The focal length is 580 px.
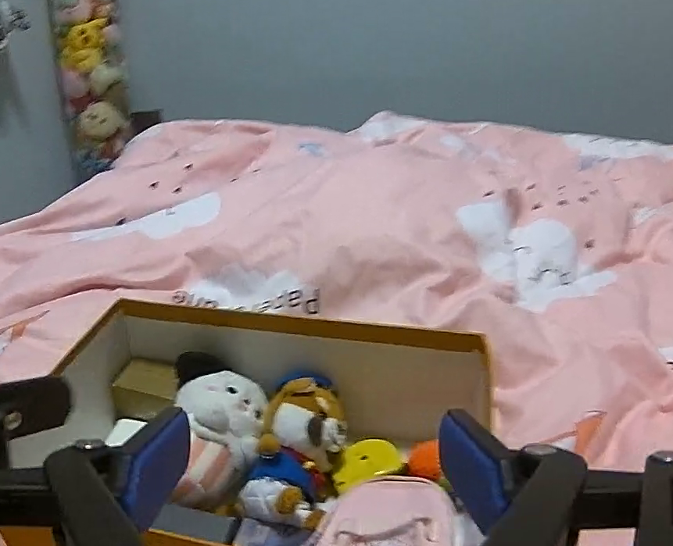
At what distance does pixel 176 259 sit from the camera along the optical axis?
26.09 inches

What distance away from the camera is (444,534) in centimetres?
31.9

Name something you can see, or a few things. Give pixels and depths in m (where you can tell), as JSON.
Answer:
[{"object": "box", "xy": [472, 370]}, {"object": "pink mini backpack", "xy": [390, 522], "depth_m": 0.334}, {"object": "bedspread", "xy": [639, 262], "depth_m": 0.687}, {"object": "yellow toy", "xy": [366, 461], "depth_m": 0.417}]

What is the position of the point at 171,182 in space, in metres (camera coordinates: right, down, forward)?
(-0.254, -0.141, 0.876)

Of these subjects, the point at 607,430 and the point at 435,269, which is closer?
the point at 607,430

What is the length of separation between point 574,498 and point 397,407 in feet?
1.271

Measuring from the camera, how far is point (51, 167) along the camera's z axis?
6.737 feet

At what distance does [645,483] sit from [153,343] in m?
0.447

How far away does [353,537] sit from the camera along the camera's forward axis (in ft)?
1.083

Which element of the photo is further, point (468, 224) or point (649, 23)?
point (649, 23)

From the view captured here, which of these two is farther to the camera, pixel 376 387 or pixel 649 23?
pixel 649 23

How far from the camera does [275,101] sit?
2106mm

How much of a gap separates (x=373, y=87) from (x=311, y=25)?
1.032 ft

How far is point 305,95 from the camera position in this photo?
6.817 ft

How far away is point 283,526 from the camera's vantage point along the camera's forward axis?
37.0cm

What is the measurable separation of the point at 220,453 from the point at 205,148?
0.727 meters

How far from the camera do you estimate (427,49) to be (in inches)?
75.56

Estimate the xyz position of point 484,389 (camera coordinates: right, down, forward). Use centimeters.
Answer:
(10.2, 8.0, 39.0)
